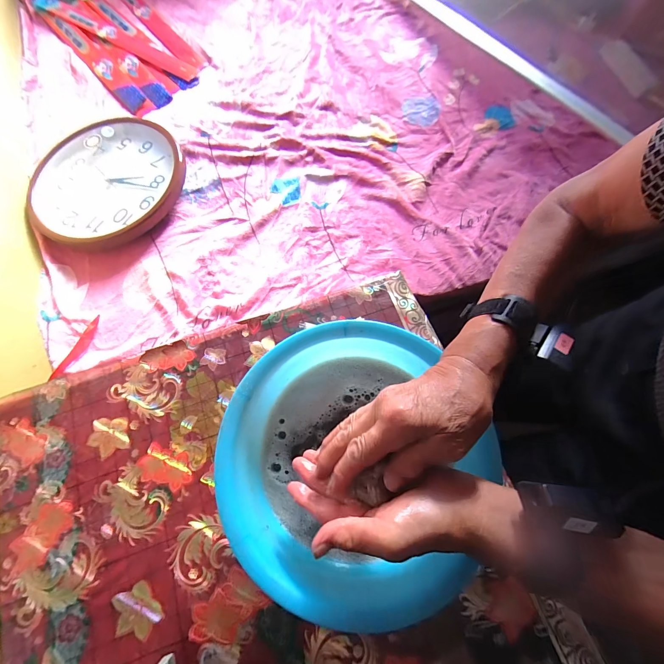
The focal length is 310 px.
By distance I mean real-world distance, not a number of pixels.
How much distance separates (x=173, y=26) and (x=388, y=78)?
2.011ft

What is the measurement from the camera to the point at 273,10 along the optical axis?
0.859 meters

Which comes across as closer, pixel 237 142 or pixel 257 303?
pixel 257 303

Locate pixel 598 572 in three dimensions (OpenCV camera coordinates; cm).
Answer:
(19.9, 18.0, 23.3)

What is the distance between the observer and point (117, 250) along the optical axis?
2.090ft

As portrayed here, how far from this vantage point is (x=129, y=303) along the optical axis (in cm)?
59.7

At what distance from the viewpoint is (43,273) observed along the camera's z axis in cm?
61.4

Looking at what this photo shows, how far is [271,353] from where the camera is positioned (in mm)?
372

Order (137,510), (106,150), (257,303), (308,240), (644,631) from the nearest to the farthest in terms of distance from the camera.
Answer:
1. (644,631)
2. (137,510)
3. (257,303)
4. (308,240)
5. (106,150)

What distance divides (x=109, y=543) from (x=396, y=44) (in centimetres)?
120.2

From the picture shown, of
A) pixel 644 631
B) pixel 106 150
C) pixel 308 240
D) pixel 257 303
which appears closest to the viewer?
pixel 644 631

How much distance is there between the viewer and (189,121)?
0.734m

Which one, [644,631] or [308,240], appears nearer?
[644,631]

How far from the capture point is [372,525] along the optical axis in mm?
246

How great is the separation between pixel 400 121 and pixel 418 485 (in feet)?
2.667

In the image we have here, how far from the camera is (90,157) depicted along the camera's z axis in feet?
2.292

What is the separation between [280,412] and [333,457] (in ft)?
0.468

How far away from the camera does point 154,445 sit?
43.3 cm

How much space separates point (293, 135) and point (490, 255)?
20.29 inches

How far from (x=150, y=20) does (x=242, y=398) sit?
1125mm

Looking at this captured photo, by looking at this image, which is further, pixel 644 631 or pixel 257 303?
pixel 257 303

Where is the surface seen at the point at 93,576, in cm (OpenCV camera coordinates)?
(-29.1, 29.8, 38.0)

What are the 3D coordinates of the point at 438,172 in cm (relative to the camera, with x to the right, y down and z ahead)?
(24.0, -36.1, 70.5)
